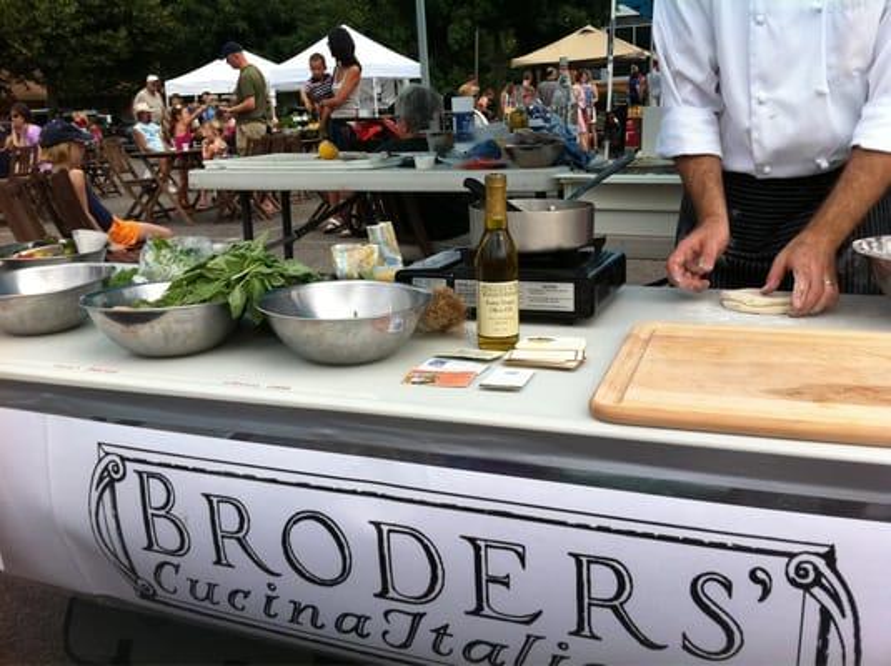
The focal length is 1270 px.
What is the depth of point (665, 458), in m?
1.921
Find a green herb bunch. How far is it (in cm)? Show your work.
Position in the image: (235, 280)
Edge pixels: (149, 303), (310, 268)
Span in pixels = √((310 - 149)² + (303 - 268)²) = 165 px
Physical span ≈ 31.1 cm
Distance from the camera = focal length × physical span / span in pixels = 1270 × 31.1 / 165 = 239.4 cm
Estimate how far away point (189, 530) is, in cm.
222.1
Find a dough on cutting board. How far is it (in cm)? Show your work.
Position in the image: (756, 302)
Edge pixels: (721, 298), (791, 303)
Span in pixels = √((791 - 721)² + (303 - 298)²) = 70 px
Physical span ≈ 13.4 cm
Distance from the camera = focal length × physical span / span in pixels = 1270 × 13.4 / 70 = 243.1 cm
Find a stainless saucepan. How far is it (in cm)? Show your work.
Position in the image: (545, 217)
Edge pixels: (470, 230), (630, 162)
Span in pixels = √((630 - 470)² + (230 - 162)²) = 174 px
Physical span ≈ 32.9 cm
Distance from the camera = focal length × physical span / span in pixels = 1270 × 32.9 / 174 = 240.1 cm
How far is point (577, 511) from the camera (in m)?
1.945
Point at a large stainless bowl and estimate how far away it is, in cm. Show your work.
Position in the image: (345, 318)
Edge pixels: (270, 320), (420, 317)
Span in pixels = √((420 - 270)² + (320 - 317)²) = 150 px
Physical span ≈ 26.3 cm
Distance from the camera = focal length × physical span / span in pixels = 1270 × 26.3 / 150 = 222.7 cm
